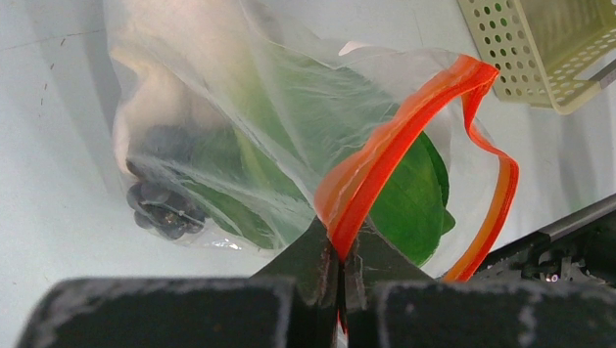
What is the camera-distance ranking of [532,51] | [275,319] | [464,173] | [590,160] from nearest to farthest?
[275,319], [532,51], [464,173], [590,160]

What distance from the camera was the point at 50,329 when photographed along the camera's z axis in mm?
34

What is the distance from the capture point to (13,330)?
0.341m

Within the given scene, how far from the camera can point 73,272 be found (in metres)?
0.347

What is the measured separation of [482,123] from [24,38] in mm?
417

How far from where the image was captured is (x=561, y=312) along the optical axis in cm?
3.1

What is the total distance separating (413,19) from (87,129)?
0.304m

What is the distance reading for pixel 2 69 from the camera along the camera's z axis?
1.023 ft

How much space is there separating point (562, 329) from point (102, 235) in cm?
36.8

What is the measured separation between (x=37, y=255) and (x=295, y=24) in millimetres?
272

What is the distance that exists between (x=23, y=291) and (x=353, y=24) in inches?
13.48

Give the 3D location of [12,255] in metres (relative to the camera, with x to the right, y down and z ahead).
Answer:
(-0.216, 0.059, 0.332)

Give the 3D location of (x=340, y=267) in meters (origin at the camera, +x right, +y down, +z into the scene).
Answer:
(0.007, 0.019, 0.086)

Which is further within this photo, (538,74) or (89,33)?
(538,74)

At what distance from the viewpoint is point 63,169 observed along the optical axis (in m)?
0.333

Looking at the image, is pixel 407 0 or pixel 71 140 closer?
pixel 71 140

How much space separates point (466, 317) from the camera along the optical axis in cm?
3.2

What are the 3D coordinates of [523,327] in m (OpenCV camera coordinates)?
(0.016, 0.012, 0.031)

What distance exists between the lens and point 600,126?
1.663 ft

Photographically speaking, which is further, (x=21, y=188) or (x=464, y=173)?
(x=464, y=173)

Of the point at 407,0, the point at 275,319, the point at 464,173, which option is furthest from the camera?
the point at 464,173

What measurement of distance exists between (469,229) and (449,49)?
7.87 inches

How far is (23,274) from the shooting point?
1.105 feet
